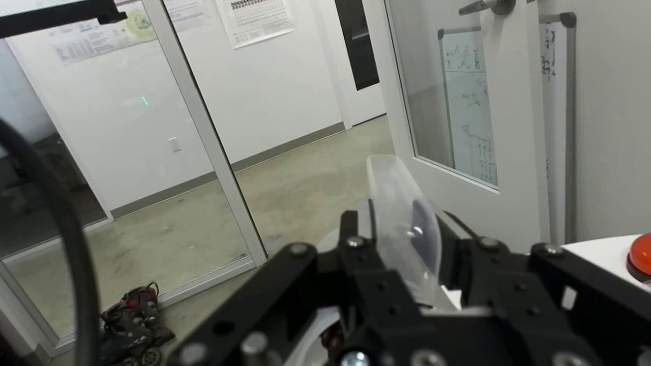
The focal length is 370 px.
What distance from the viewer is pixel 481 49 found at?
1.37 metres

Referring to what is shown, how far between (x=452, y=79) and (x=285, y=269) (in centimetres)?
166.9

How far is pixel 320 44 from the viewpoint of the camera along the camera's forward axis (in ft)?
12.06

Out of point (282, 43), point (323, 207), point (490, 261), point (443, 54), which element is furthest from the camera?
point (282, 43)

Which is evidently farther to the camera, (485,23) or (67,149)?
(67,149)

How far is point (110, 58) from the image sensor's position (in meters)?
2.48

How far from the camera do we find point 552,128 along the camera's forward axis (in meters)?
1.15

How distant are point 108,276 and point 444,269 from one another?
2879 mm

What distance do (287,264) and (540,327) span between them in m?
0.07

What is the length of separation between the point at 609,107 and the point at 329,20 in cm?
306.0

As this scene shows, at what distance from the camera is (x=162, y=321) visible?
1.98 metres

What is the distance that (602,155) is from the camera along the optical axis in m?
1.05

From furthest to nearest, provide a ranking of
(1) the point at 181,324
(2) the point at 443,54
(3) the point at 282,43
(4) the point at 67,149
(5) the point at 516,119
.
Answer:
(3) the point at 282,43, (4) the point at 67,149, (1) the point at 181,324, (2) the point at 443,54, (5) the point at 516,119

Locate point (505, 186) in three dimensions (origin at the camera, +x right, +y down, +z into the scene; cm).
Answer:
(68.2, 1.3, 141.1)

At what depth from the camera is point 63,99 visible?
8.648ft

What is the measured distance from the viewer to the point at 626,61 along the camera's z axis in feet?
2.99

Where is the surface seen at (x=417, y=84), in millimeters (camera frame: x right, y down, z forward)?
(477, -505, 1914)

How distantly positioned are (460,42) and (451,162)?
22.92 inches

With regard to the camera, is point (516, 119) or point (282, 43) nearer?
point (516, 119)

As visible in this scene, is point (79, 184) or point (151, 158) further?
point (79, 184)

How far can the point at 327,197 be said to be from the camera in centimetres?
270.7

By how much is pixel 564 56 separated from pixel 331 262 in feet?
3.93

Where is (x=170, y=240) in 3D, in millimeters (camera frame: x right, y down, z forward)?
(-1131, 421, 2738)
